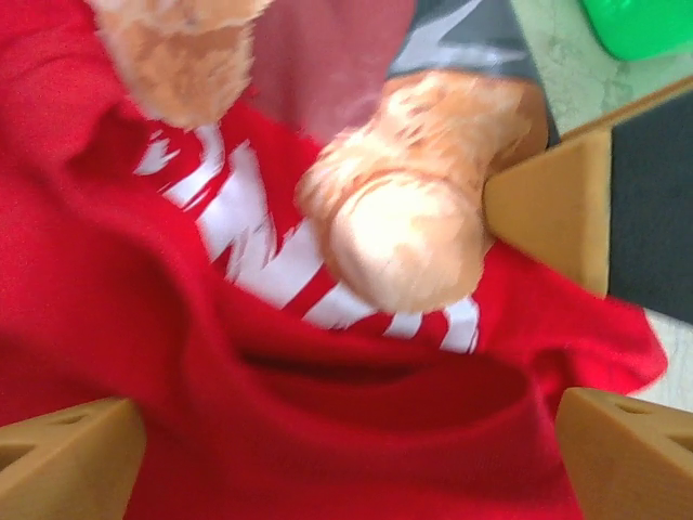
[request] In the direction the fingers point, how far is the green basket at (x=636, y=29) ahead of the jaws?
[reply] 305 mm
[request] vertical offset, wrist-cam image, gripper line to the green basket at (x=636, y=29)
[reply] up: 88 mm
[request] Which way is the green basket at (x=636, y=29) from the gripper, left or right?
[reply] right
